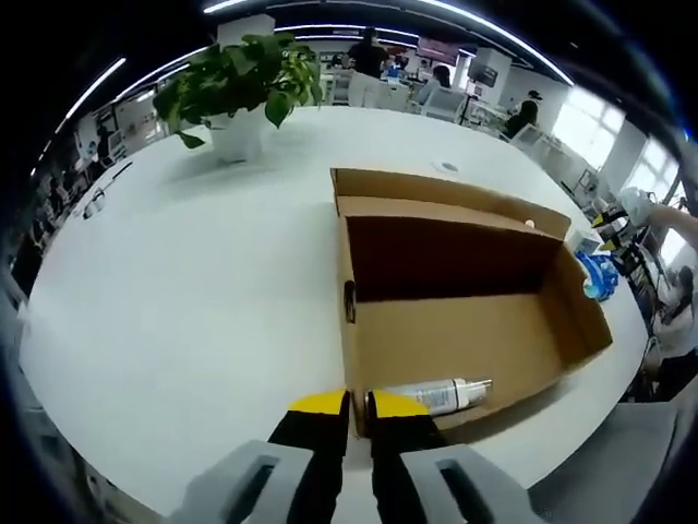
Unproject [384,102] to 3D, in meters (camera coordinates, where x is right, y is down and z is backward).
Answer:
(0.295, -2.206, -2.137)

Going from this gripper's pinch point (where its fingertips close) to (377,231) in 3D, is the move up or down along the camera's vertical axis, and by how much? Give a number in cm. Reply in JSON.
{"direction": "up", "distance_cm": 9.2}

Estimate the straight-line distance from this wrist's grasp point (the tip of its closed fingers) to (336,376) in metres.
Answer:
0.075

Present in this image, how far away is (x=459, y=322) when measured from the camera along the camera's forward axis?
0.753ft

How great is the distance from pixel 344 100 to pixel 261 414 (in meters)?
3.070

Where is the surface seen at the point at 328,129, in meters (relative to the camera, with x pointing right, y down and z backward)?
(-0.088, -0.436, -0.539)

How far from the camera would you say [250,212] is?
0.994ft

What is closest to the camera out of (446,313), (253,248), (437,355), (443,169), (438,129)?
(437,355)

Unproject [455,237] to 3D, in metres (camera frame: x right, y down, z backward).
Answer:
(0.085, -0.041, -0.190)

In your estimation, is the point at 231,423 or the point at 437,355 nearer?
the point at 231,423

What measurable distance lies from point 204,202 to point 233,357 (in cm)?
28.8

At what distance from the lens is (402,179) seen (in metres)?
0.303

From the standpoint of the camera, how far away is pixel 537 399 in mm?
181

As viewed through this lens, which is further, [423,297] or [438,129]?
[438,129]

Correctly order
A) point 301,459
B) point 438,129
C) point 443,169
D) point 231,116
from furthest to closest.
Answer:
point 438,129, point 443,169, point 231,116, point 301,459

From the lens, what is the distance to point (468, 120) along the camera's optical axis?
2582 millimetres

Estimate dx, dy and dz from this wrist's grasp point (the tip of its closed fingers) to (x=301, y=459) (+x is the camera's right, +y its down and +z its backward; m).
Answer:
(-0.015, 0.003, 0.071)

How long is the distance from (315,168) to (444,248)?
0.310 metres

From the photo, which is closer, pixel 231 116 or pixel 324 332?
pixel 324 332

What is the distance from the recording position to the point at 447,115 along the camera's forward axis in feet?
6.344

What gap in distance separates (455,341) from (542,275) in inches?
7.24

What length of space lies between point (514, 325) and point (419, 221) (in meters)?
0.183

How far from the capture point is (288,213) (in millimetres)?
307

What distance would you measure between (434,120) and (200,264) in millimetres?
1017

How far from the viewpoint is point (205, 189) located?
338mm

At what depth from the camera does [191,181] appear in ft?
1.164

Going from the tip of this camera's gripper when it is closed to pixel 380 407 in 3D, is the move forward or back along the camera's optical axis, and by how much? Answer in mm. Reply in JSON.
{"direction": "back", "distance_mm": 36}
